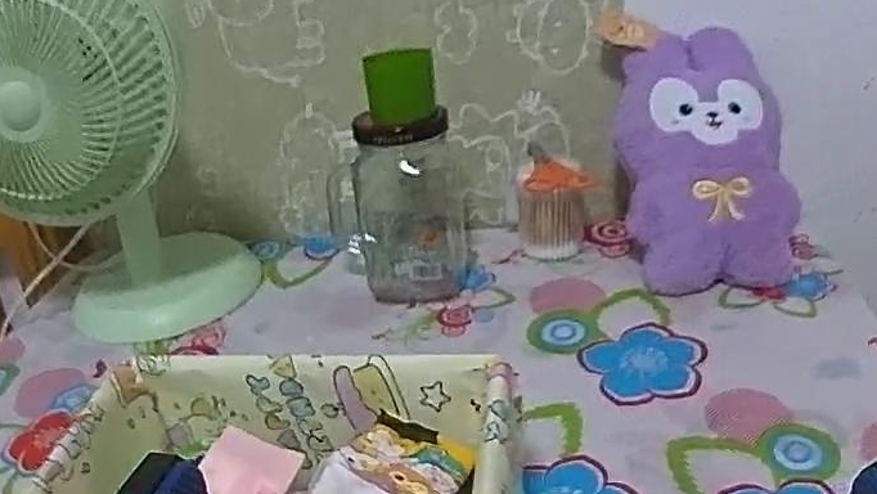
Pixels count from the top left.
<question>Is the width of the purple plush rabbit larger than 160 mm?
(a) No
(b) Yes</question>
<answer>a</answer>
<question>Should the purple plush rabbit be slid right or left to be centred horizontally, assuming the camera doesn't move?
(a) left
(b) right</question>
<answer>a</answer>
